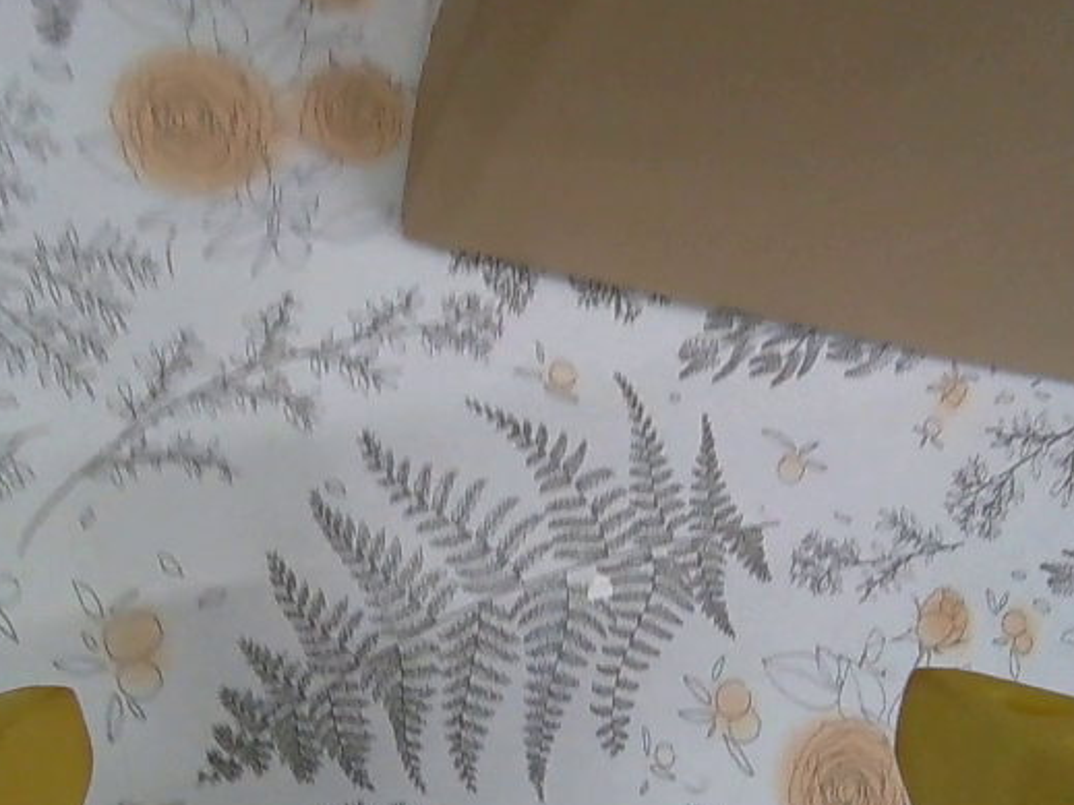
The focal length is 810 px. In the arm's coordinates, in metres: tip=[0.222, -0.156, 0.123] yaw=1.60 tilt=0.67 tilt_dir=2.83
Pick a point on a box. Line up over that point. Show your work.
Box: pixel (828, 127)
Where the gripper would land: (371, 638)
Offset right in the picture ≈ 0.070 m
Offset up in the picture ≈ 0.093 m
Picture right, in the arm's axes = (cos(yaw), sin(yaw)) = (cos(1.60), sin(1.60)) = (-0.029, 1.000)
Picture up, in the arm's axes = (-sin(yaw), cos(yaw)) = (-1.000, -0.029)
Move = offset right · picture right + offset up · picture up = 0.070 · (-0.029, 1.000) + 0.093 · (-1.000, -0.029) = (-0.095, 0.067) m
New position = tip + move = (0.222, -0.156) + (-0.095, 0.067) = (0.127, -0.089) m
Distance to move = √((-0.095)² + 0.067²) = 0.116 m
Lined up before the move (within 0.02 m)? 0.116 ≥ 0.02, so no
